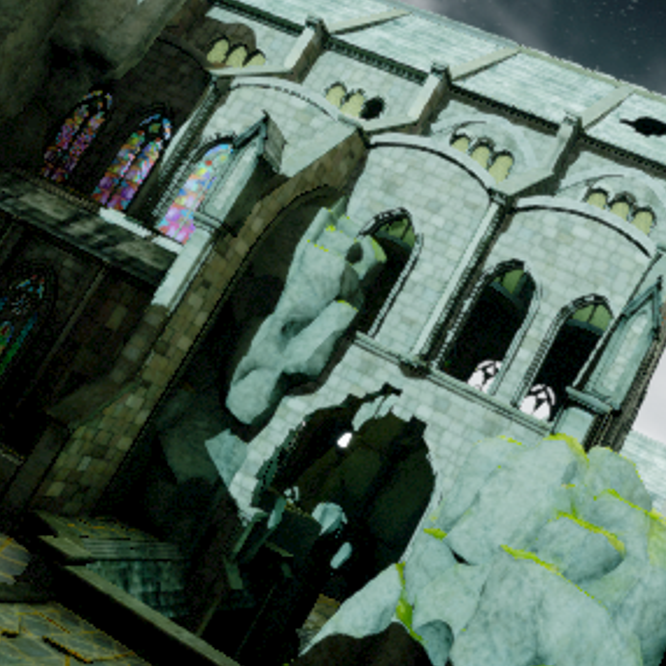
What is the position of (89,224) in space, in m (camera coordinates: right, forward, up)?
(-7.21, 25.41, 3.27)

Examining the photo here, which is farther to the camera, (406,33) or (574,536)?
(406,33)

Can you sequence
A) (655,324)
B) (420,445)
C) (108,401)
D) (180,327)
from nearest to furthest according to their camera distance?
(655,324)
(108,401)
(180,327)
(420,445)

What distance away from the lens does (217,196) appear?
74.0 ft

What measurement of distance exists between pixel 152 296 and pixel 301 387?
5.27m

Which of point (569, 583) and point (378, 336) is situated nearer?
point (569, 583)

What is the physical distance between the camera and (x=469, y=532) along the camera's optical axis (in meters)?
16.4

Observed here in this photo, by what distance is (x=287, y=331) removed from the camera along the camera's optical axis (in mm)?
24571

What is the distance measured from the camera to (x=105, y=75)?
1115 inches

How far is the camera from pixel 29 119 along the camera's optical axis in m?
27.6

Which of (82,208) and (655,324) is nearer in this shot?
(655,324)

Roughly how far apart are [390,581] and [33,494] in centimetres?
957

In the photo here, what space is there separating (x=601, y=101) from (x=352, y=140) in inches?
480

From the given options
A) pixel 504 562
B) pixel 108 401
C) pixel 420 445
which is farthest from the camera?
pixel 420 445

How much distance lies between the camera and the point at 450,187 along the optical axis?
25609 mm

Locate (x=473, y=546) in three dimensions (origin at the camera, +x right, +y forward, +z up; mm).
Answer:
(3189, 16162, -4789)

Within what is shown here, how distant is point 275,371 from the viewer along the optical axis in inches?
964

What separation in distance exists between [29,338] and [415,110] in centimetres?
1608

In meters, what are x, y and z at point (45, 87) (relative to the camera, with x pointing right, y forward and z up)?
(-9.18, 27.93, 8.10)

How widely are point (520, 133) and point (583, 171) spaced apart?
302 centimetres

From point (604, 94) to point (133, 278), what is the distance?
21896mm

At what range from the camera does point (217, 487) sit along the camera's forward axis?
80.4ft

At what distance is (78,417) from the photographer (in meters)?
20.8
